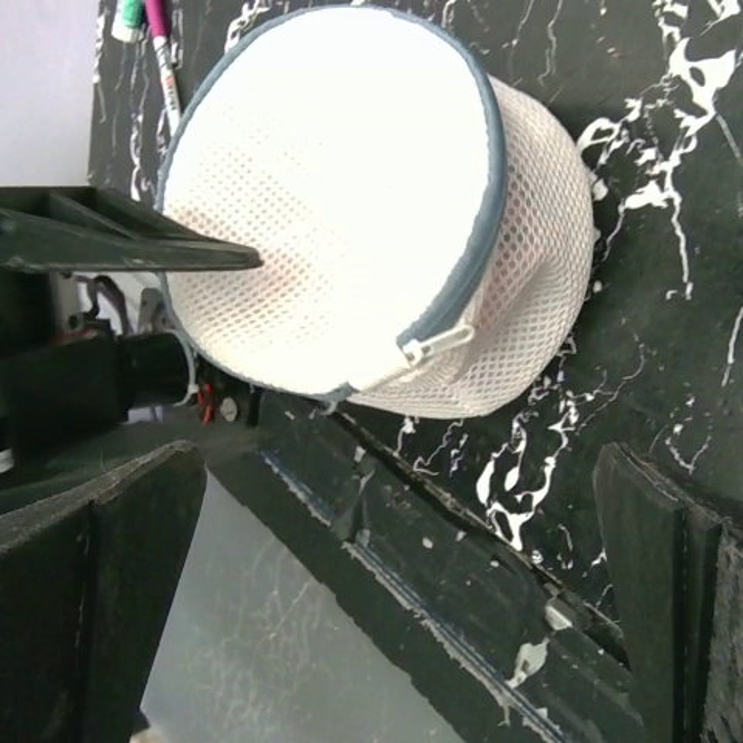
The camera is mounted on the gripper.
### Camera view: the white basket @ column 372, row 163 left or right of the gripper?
Left.

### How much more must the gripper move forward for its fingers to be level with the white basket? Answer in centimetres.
12.9 centimeters.

